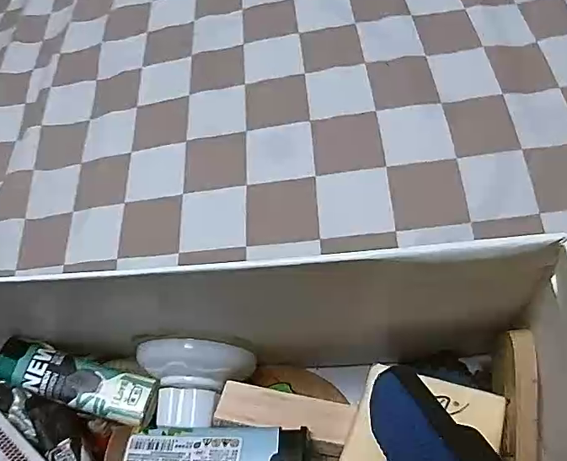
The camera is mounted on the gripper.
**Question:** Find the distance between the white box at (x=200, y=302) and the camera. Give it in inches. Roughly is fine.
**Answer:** 7 in

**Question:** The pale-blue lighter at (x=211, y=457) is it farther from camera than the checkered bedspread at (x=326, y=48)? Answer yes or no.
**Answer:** no

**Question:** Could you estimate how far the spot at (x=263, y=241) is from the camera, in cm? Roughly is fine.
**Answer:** 28 cm

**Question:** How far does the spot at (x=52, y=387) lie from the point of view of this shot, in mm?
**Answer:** 208 mm

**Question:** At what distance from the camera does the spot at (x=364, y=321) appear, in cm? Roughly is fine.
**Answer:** 18 cm

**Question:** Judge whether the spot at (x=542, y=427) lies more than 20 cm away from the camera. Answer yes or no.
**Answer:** no

